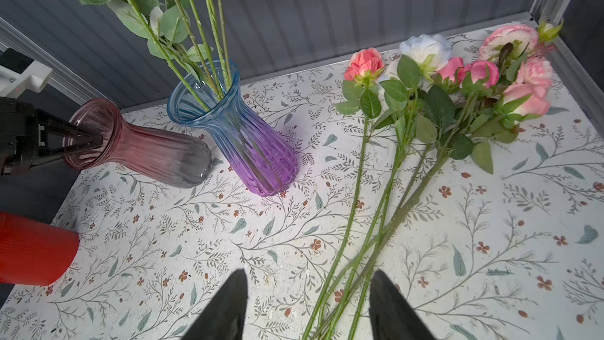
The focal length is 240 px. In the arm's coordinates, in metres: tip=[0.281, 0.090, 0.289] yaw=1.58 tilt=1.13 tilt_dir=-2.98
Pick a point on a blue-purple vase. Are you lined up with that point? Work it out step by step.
Blue-purple vase: pixel (245, 137)
Where the gripper would land, going straight down: (371, 319)
Offset right in the image ≈ -0.128 m
Offset up in the image ≈ 0.195 m
Image right, in the arm's axes = (cos(yaw), sin(yaw)) = (cos(1.58), sin(1.58)) = (-0.009, 1.000)
Image up, in the arm's axes = (-sin(yaw), cos(yaw)) = (-1.000, -0.009)
Move = offset right × image right + offset up × image up = -0.128 × (-0.009, 1.000) + 0.195 × (-1.000, -0.009) = (-0.194, -0.130) m
Goal = tip + move = (0.281, 0.090) + (-0.194, -0.130) = (0.087, -0.040) m
Length of the move = √((-0.194)² + (-0.130)²) = 0.234 m
Lined up (within 0.02 m)? 0.234 ≥ 0.02, so no
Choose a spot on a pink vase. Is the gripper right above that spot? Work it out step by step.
Pink vase: pixel (151, 156)
Where the gripper would land, going straight down: (371, 319)
Offset right in the image ≈ -0.304 m
Offset up in the image ≈ 0.207 m
Image right, in the arm's axes = (cos(yaw), sin(yaw)) = (cos(1.58), sin(1.58)) = (-0.009, 1.000)
Image up, in the arm's axes = (-sin(yaw), cos(yaw)) = (-1.000, -0.009)
Move = offset right × image right + offset up × image up = -0.304 × (-0.009, 1.000) + 0.207 × (-1.000, -0.009) = (-0.204, -0.306) m
Goal = tip + move = (0.281, 0.090) + (-0.204, -0.306) = (0.077, -0.216) m
Length of the move = √((-0.204)² + (-0.306)²) = 0.368 m
Lined up (within 0.02 m)? 0.368 ≥ 0.02, so no
